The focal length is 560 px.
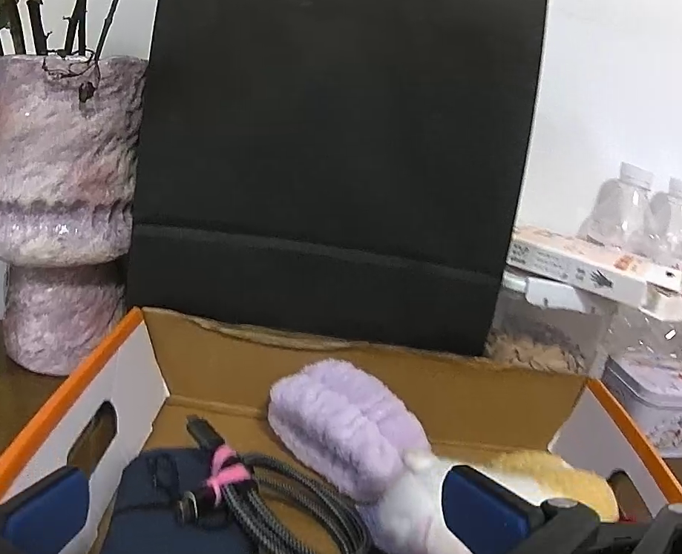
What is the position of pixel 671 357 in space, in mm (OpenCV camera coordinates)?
(331, 69, 474)

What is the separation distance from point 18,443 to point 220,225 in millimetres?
199

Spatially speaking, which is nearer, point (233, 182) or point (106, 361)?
point (106, 361)

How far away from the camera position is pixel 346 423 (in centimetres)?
30.7

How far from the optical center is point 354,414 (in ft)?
1.023

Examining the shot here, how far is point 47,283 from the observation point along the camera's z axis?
0.361m

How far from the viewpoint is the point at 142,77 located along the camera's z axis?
348 millimetres

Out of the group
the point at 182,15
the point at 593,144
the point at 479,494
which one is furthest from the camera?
the point at 593,144

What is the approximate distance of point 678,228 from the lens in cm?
46.9

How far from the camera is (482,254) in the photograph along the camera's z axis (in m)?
0.366

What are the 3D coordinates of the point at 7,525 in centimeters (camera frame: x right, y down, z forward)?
(-6.3, 4.7, 8.4)

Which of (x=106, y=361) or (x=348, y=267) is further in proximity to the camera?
(x=348, y=267)

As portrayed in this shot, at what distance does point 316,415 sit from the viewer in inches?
12.42

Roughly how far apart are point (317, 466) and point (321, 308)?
0.106 m

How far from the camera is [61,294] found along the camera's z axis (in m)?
0.365

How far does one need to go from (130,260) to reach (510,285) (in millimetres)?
263

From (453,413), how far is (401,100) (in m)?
0.214

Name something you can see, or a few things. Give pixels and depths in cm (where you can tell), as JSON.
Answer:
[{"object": "fluffy purple headband", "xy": [343, 426], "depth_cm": 30.6}, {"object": "open cardboard box", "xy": [61, 414], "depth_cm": 23.1}, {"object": "coiled grey cable", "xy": [299, 515]}, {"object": "dark blue pouch", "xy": [173, 544], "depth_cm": 20.5}, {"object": "white-and-yellow plush toy", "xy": [425, 507], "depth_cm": 21.0}, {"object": "black paper bag", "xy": [336, 173], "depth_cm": 35.2}]
